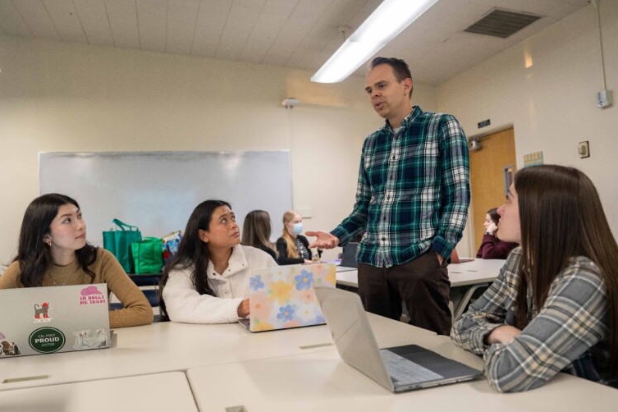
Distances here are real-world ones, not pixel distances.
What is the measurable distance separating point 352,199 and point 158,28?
9.67 ft

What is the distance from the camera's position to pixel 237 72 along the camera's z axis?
596cm

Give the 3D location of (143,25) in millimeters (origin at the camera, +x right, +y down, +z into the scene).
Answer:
(-1626, -1774, 4931)

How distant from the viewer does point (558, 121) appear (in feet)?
15.6

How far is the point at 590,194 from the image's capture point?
3.57 ft

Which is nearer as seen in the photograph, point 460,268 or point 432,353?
point 432,353

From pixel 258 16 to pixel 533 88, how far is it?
2.75 m

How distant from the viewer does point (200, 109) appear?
19.0 ft

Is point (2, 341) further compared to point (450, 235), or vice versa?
point (450, 235)

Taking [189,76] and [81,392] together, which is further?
[189,76]

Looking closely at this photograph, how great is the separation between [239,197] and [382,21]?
273cm

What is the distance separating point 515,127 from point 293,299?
14.3 feet

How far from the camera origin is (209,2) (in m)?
4.43

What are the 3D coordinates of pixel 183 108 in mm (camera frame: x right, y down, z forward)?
(-1426, -1104, 5722)

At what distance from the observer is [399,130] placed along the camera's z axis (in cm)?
212

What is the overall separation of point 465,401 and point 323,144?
5457 mm

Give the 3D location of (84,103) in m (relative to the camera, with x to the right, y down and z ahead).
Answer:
(-2.41, -1.11, 5.41)

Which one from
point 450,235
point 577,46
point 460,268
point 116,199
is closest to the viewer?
point 450,235

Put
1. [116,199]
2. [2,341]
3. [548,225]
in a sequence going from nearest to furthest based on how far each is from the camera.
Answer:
[548,225], [2,341], [116,199]

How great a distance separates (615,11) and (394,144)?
126 inches

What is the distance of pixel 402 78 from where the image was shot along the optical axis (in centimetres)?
210

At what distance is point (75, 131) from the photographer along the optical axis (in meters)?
5.37

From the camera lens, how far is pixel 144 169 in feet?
18.1
